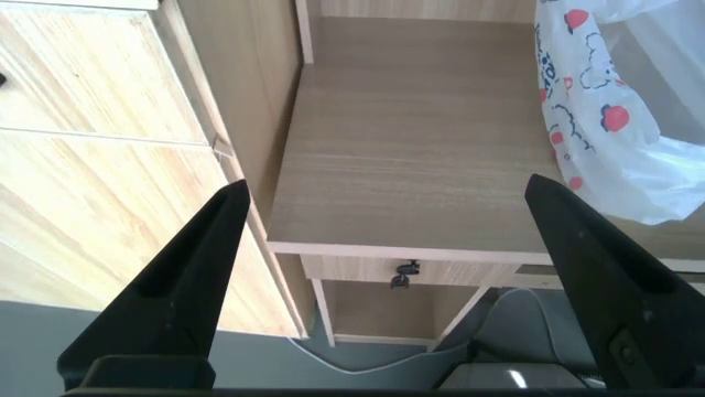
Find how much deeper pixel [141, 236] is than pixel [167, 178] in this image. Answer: 13.9 centimeters
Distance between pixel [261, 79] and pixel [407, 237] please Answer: 25.2 centimeters
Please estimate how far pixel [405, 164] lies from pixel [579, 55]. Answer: 22.2 centimeters
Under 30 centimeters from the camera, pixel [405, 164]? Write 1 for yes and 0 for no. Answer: 0
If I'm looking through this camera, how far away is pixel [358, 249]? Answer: 41.0 centimeters
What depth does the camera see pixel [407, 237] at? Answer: 41.0 centimeters
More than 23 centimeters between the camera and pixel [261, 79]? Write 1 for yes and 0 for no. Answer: 1
